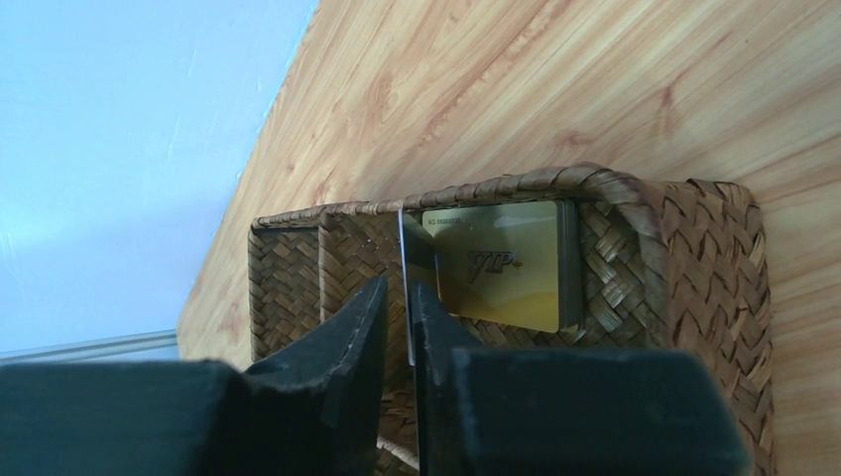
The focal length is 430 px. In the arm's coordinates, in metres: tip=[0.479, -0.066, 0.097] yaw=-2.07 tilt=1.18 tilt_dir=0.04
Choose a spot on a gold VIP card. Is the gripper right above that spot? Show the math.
Gold VIP card: pixel (506, 245)
Spot straight below the gripper: (512, 279)
Offset right in the image ≈ -0.004 m
Offset up in the image ≈ 0.015 m
Image right, in the arm's axes = (cos(yaw), sin(yaw)) = (cos(-2.07), sin(-2.07)) = (-0.479, -0.878)
Image up, in the arm's axes = (-sin(yaw), cos(yaw)) = (0.878, -0.479)
Move = offset right · image right + offset up · image up = -0.004 · (-0.479, -0.878) + 0.015 · (0.878, -0.479) = (0.015, -0.004) m
Goal = tip + move = (0.479, -0.066) + (0.015, -0.004) = (0.494, -0.070) m
Distance to move = √(0.015² + (-0.004)²) = 0.016 m
Lined up (within 0.02 m)? 0.016 < 0.02, so yes
